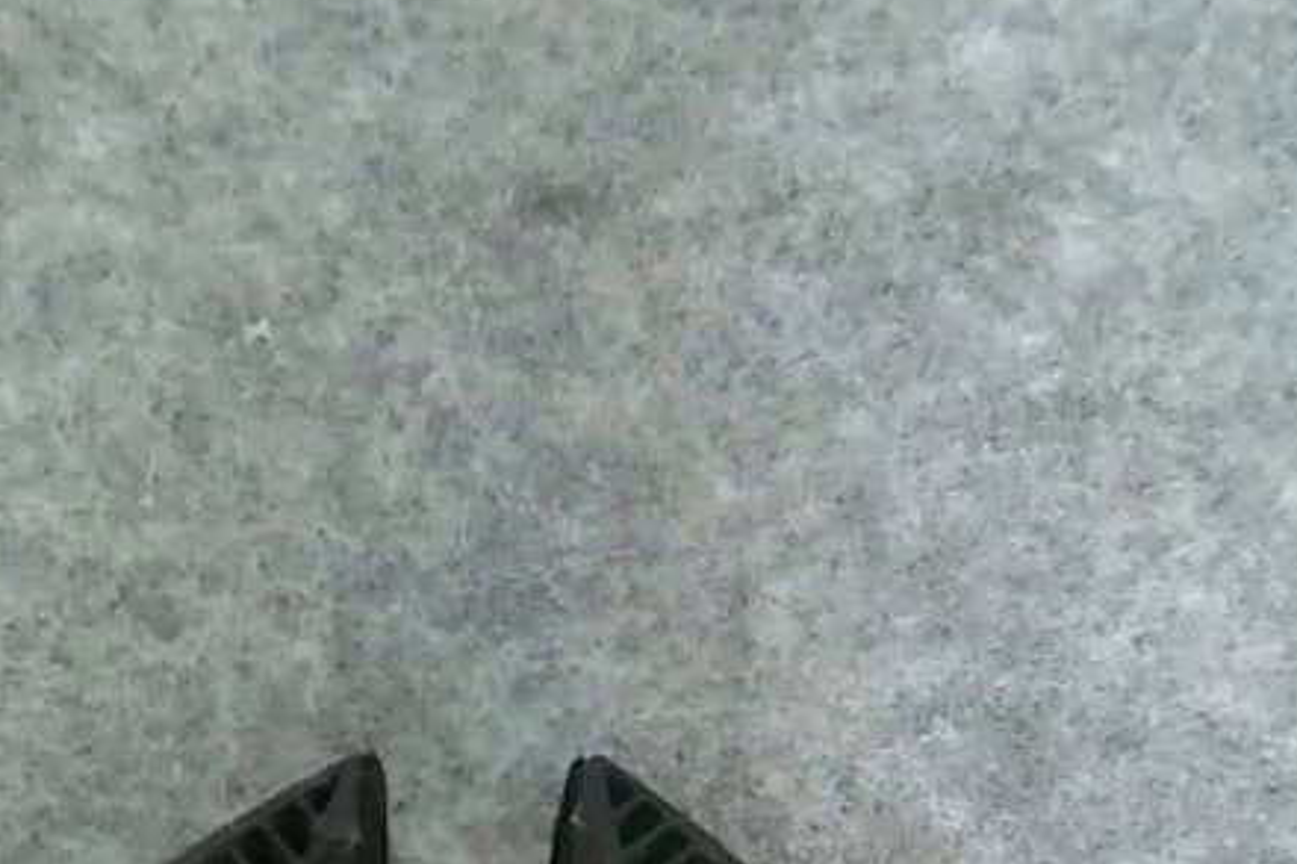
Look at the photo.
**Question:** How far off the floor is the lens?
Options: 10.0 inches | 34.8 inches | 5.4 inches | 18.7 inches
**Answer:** 5.4 inches

